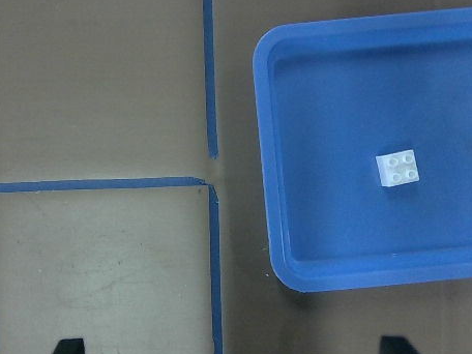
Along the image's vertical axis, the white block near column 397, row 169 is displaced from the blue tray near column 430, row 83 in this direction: down.
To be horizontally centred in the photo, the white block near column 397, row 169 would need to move left.
